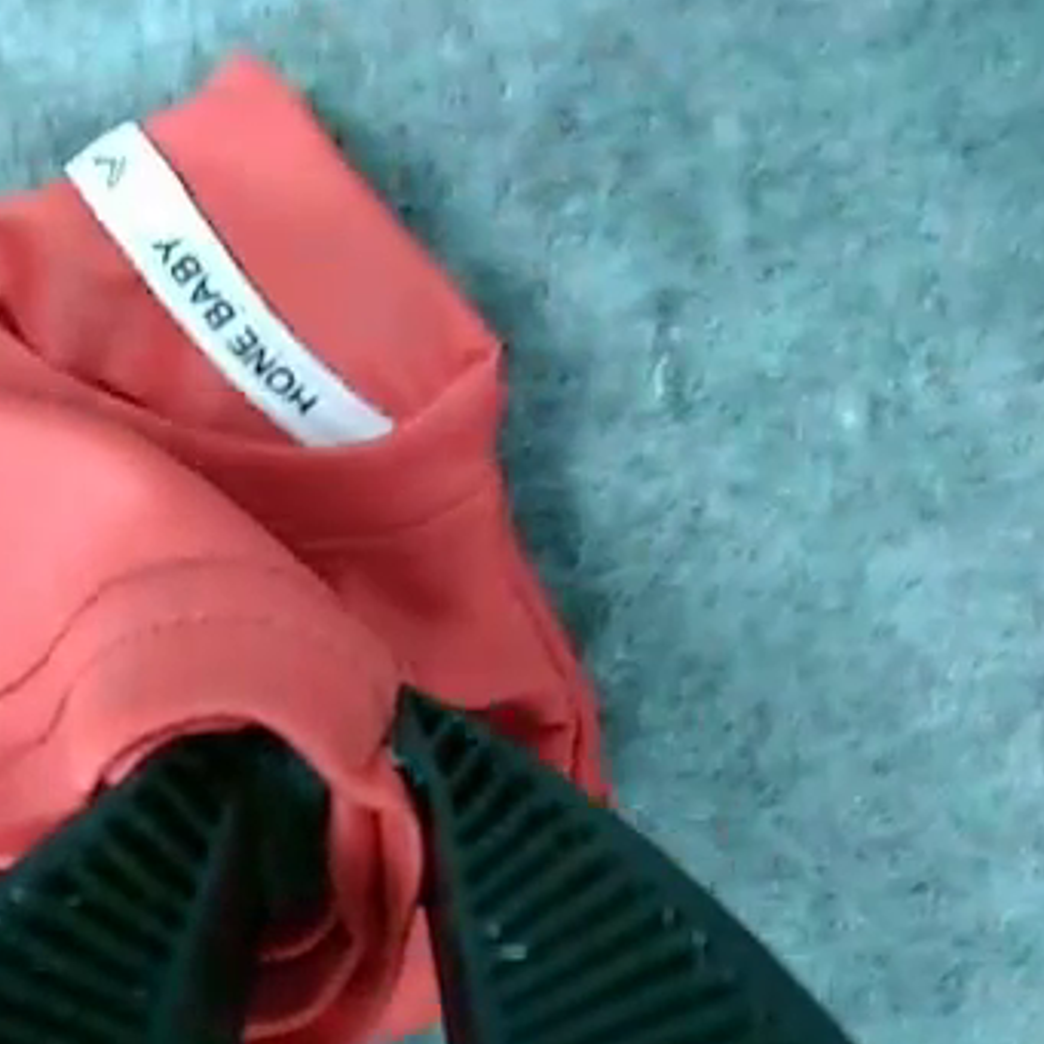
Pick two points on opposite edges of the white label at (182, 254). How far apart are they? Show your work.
Physical span ≈ 4.9 cm
Edges: (88, 144), (345, 444)
Span in pixels = √((345 − 88)² + (444 − 144)²) = 395 px
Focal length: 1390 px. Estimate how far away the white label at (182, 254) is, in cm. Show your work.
Depth = focal length × physical span ÷ span in pixels = 1390 × 4.9 ÷ 395 = 17.2 cm
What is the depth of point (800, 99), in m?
0.201
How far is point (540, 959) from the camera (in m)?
0.092
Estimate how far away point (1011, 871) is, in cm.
21.9
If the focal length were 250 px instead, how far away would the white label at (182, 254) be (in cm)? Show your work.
Depth = focal length × physical span ÷ span in pixels = 250 × 4.9 ÷ 395 = 3.1 cm
